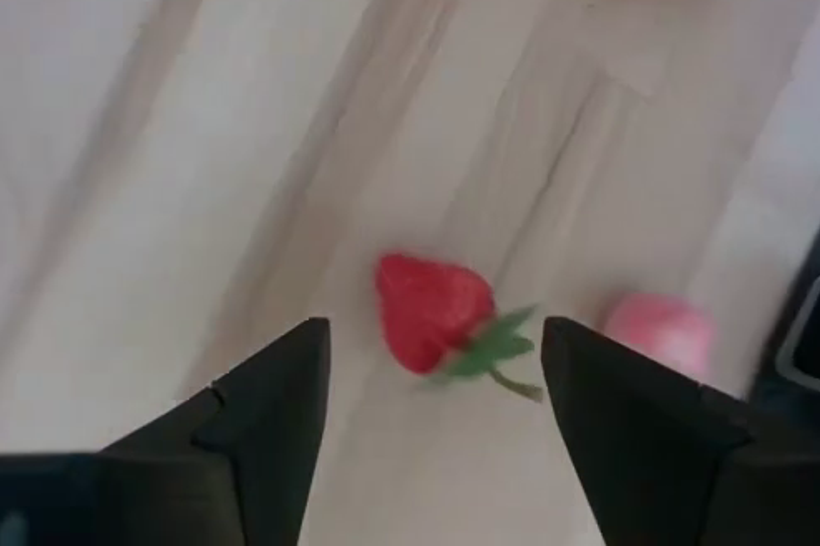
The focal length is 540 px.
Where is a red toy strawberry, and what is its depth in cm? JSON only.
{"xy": [449, 339], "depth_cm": 13.6}
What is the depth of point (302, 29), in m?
0.14
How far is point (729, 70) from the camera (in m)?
0.18
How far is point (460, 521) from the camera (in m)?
0.17
